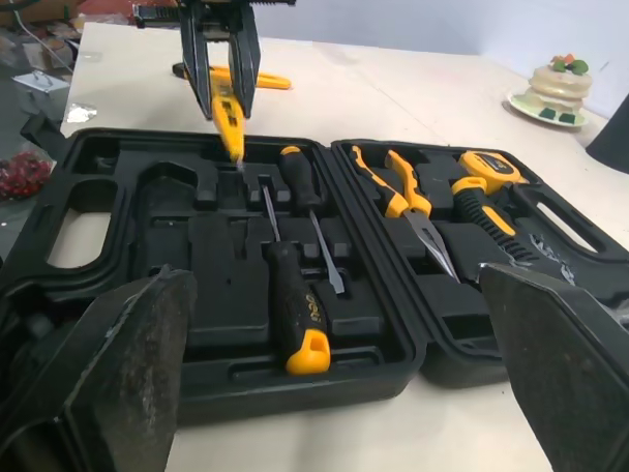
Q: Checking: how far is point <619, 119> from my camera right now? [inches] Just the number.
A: 20.0
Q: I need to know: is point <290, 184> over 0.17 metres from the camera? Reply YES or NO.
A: YES.
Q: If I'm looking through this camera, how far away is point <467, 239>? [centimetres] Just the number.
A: 27.6
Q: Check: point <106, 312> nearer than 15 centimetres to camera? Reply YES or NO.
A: YES.
